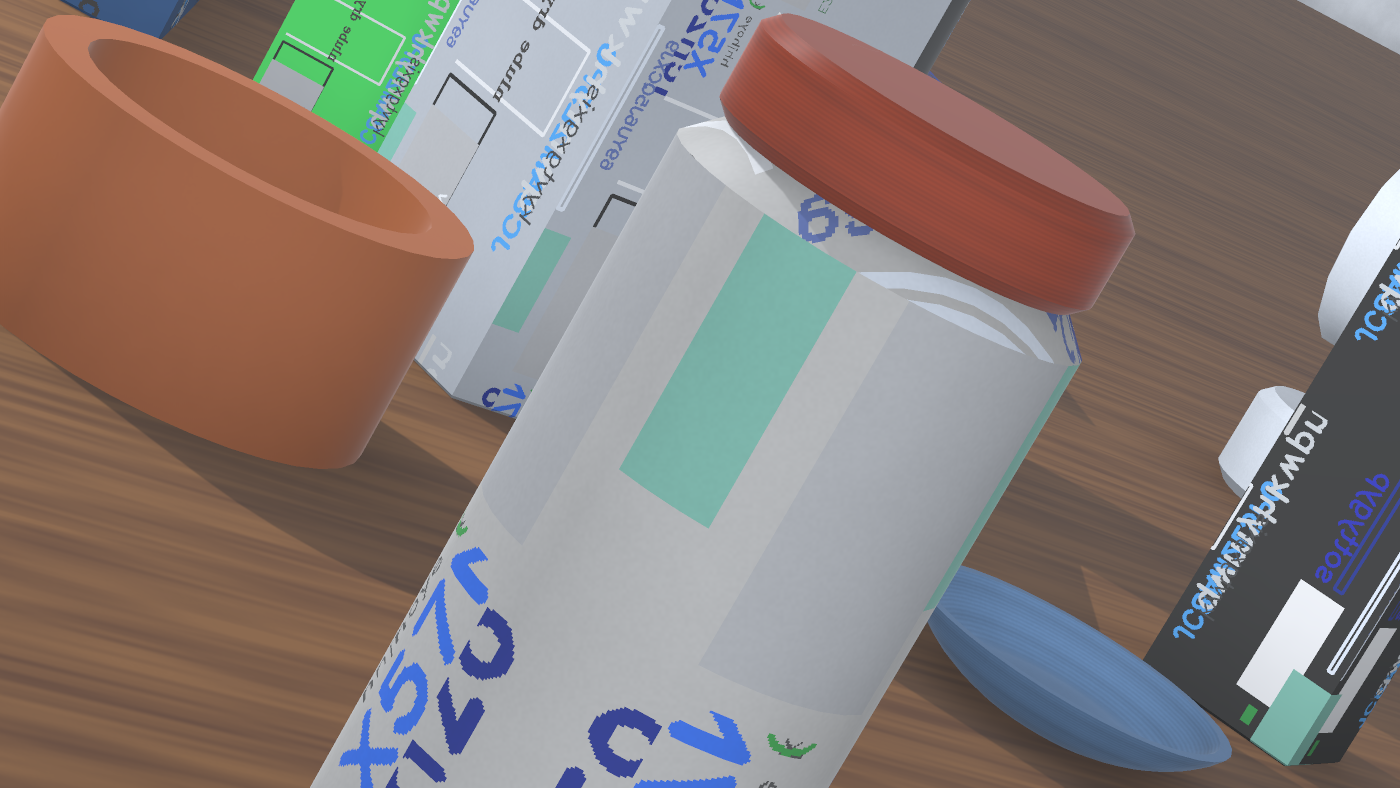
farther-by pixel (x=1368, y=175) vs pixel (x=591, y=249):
224.1 centimeters
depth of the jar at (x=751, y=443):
46.5 centimeters
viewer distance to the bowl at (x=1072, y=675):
86.9 centimeters
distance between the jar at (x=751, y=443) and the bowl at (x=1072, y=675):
41.7 centimeters
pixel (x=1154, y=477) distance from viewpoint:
120.6 centimeters
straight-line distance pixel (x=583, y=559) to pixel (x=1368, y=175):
266.3 centimeters
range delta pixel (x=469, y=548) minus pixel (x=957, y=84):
-152.6 centimeters
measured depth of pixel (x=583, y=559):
47.3 centimeters
